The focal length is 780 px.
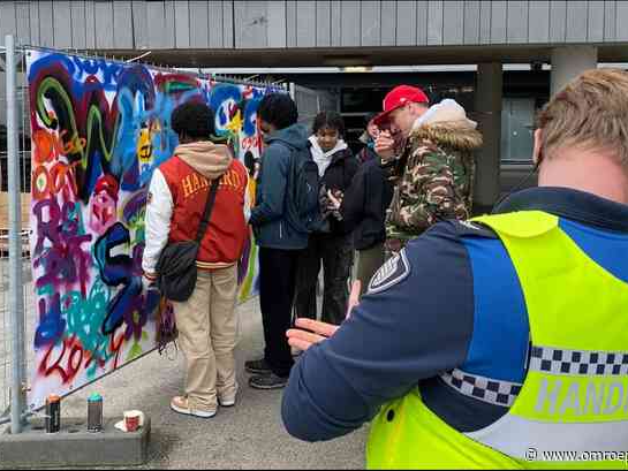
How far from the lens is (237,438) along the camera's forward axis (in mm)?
4244

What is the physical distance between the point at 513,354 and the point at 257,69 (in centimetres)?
1765

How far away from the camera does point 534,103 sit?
29.8 m

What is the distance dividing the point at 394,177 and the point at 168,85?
1.55 m

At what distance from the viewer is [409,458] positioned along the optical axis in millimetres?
1224

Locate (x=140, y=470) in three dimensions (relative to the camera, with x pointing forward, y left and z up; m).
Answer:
(3.78, 0.85, -1.15)

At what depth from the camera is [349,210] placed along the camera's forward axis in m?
5.04

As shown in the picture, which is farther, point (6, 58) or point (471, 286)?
point (6, 58)

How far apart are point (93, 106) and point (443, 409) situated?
10.8ft

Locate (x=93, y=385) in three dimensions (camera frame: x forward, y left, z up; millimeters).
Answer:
(5153, 1465, -997)

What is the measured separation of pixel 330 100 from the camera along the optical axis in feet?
47.3

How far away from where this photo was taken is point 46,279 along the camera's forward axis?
3836 millimetres

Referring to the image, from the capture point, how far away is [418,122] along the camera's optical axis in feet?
13.6

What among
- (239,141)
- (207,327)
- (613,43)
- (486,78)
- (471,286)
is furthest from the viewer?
(486,78)

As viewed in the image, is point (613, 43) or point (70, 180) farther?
point (613, 43)

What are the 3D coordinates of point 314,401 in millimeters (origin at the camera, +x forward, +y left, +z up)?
(1276, 0, -272)

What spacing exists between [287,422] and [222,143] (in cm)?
360

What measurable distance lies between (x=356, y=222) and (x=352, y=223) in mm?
34

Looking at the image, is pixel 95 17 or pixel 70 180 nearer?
pixel 70 180

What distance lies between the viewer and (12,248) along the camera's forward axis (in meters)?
3.85

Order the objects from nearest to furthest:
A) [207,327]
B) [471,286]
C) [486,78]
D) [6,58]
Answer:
[471,286]
[6,58]
[207,327]
[486,78]

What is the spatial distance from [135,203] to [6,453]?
60.8 inches

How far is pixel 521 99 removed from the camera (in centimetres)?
3039
